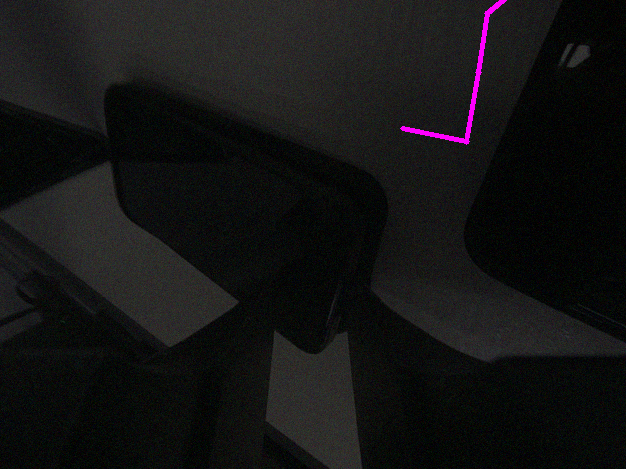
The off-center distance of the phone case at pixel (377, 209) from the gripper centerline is 23 mm right.
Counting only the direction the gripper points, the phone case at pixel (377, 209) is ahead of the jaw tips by 8 mm.
